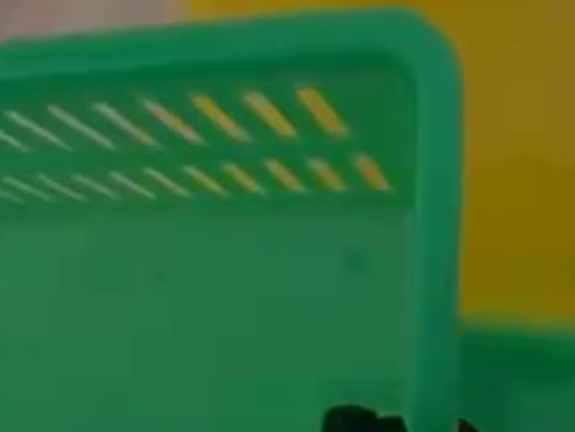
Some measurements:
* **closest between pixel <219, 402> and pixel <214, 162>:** pixel <214, 162>
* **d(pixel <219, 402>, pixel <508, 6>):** 5.9 in
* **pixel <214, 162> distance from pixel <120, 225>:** 1.5 in
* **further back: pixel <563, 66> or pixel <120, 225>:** pixel <563, 66>
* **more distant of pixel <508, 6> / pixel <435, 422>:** pixel <508, 6>
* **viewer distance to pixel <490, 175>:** 9.8 in
